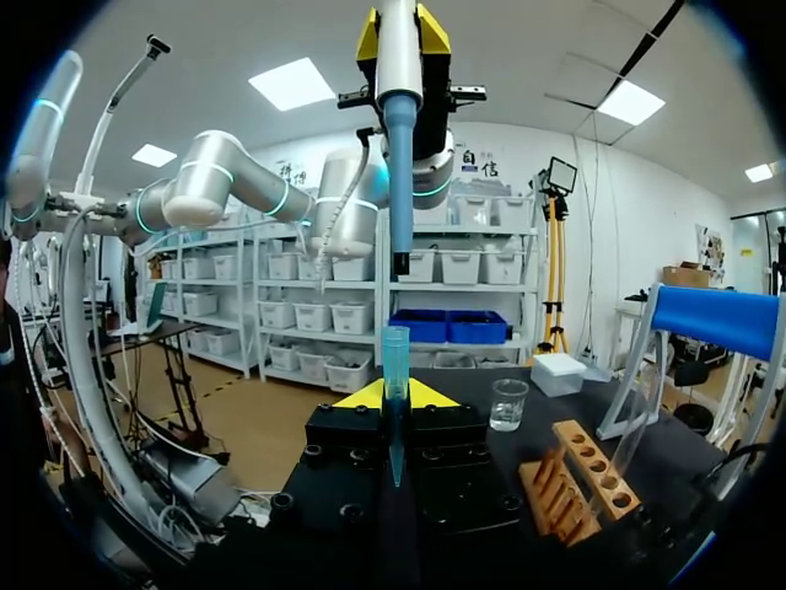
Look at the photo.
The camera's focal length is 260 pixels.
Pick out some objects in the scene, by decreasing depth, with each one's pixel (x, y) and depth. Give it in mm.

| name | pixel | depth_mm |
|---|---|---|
| white storage bin | [221, 342] | 2273 |
| white storage bin | [194, 268] | 2249 |
| white storage bin | [195, 304] | 2249 |
| white storage bin | [283, 355] | 2121 |
| white storage bin | [443, 359] | 2120 |
| white storage bin | [226, 266] | 2110 |
| white storage bin | [281, 266] | 2066 |
| white storage bin | [280, 315] | 2031 |
| white storage bin | [310, 317] | 2023 |
| white storage bin | [348, 317] | 1977 |
| white storage bin | [361, 268] | 1964 |
| white storage bin | [348, 371] | 1799 |
| blue plastic bin | [430, 326] | 1792 |
| white storage bin | [474, 210] | 1790 |
| white storage bin | [421, 261] | 1784 |
| white storage bin | [458, 267] | 1728 |
| blue plastic bin | [479, 327] | 1720 |
| white storage bin | [499, 268] | 1710 |
| white storage bin | [555, 374] | 477 |

